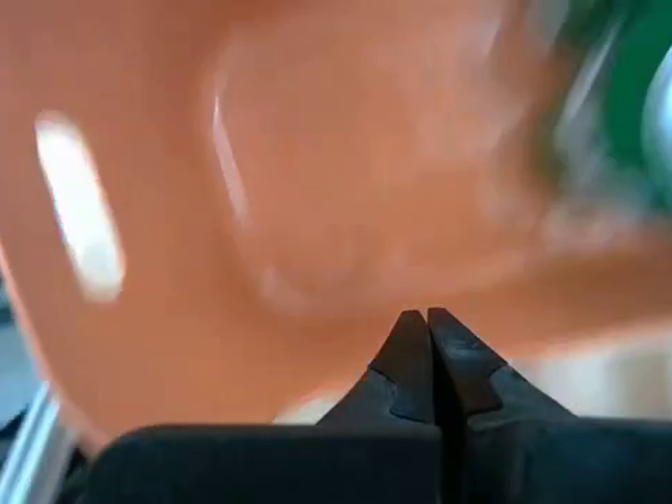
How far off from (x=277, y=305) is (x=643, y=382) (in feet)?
0.609

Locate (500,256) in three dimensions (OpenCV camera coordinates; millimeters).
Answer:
(81, 2, 216)

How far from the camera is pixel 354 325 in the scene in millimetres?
229

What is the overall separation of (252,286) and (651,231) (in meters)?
0.194

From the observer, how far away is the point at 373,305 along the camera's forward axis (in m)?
0.229

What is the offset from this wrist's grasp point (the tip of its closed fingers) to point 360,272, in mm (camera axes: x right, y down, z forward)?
(-7, -9, 120)

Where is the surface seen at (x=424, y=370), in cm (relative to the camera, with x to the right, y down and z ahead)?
(1.5, 2.0, 7.4)

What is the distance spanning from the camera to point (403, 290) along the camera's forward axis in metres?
0.224

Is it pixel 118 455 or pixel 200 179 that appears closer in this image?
pixel 118 455

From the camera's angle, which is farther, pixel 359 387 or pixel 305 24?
pixel 305 24

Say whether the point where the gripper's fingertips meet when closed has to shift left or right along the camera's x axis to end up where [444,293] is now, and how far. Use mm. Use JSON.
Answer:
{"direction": "right", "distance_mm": 34}

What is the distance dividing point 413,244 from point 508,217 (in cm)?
4.7

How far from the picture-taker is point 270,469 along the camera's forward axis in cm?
3.6

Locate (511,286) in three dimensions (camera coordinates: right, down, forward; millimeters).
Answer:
(87, 17, 216)

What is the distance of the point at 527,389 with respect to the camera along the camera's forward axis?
2.58 inches

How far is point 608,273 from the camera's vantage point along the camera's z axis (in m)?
0.201

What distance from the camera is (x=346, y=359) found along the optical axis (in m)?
0.207

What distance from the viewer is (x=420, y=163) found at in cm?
21.7

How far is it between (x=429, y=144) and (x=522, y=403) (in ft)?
0.559

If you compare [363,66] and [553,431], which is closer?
[553,431]

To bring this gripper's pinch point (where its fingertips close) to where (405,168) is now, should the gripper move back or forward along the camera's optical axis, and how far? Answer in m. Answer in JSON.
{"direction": "forward", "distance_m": 0.111}

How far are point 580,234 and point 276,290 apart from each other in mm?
152

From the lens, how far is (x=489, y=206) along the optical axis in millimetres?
212

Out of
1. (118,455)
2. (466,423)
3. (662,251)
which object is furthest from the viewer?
(662,251)

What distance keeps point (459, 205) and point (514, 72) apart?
65 mm

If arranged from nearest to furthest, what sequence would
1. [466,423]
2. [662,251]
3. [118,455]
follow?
[118,455]
[466,423]
[662,251]

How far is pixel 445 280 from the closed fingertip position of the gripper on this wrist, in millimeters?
118
